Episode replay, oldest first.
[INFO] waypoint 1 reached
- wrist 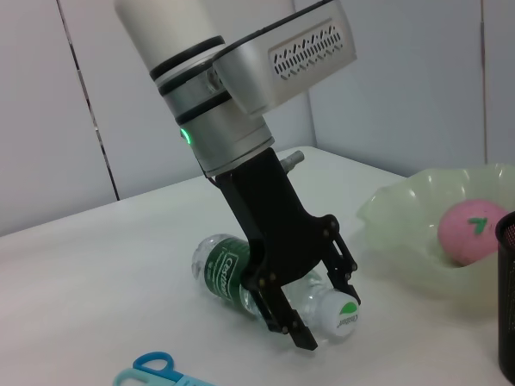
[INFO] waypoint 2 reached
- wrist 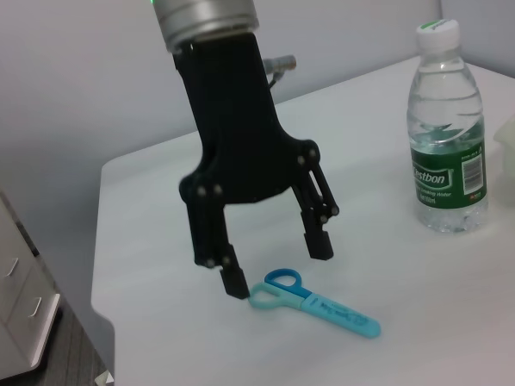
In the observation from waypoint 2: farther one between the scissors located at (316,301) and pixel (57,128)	pixel (57,128)
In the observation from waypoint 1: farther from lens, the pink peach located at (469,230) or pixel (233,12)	pixel (233,12)
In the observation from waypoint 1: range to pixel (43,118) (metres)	0.807
